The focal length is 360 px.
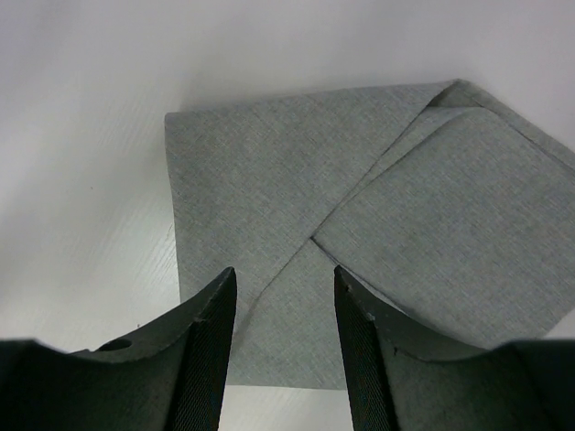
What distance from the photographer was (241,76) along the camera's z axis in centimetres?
29.5

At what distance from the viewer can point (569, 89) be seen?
257mm

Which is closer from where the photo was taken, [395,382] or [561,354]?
[561,354]

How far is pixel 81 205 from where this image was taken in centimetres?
33.1

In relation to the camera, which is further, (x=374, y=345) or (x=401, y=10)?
(x=401, y=10)

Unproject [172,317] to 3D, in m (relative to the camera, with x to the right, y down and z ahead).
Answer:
(-0.029, 0.026, 0.090)

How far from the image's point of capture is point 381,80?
27.9 centimetres

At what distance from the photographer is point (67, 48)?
31.8 centimetres

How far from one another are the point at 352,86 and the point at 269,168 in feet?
0.304

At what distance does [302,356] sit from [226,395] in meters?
0.085

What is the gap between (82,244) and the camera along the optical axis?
0.335 metres

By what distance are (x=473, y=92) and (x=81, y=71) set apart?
330 millimetres

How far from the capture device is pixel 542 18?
0.256 meters

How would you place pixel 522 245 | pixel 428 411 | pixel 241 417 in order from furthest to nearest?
1. pixel 241 417
2. pixel 522 245
3. pixel 428 411

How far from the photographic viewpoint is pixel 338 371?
296mm

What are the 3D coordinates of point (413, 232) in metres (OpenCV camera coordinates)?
(0.100, 0.014, 0.283)

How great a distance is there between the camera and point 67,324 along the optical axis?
13.63 inches

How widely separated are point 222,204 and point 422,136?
0.536ft

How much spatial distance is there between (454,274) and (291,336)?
0.142m

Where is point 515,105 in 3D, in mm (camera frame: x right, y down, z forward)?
(170, -82, 264)

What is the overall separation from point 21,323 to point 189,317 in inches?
14.56

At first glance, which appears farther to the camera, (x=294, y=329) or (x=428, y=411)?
(x=294, y=329)

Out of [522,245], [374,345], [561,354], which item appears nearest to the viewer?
[561,354]
